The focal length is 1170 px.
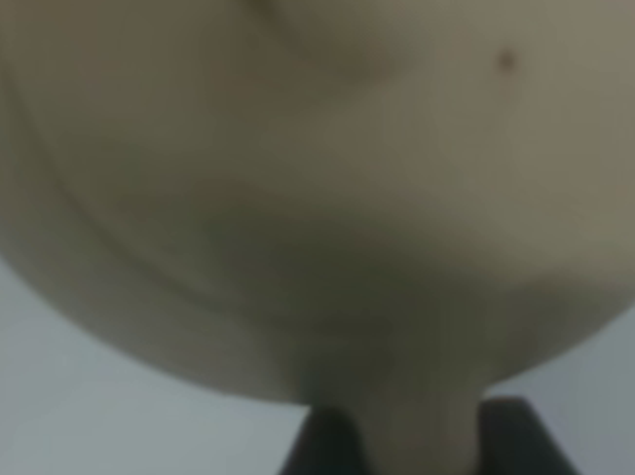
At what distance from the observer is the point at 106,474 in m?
0.36

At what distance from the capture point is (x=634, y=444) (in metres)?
0.45

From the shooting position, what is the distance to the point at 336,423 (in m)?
0.11

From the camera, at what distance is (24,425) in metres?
0.30

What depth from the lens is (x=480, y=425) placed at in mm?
111

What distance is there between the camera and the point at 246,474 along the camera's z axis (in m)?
0.46

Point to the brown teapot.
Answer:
(353, 37)

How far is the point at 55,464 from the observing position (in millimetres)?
327

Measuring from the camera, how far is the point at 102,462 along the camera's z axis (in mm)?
350
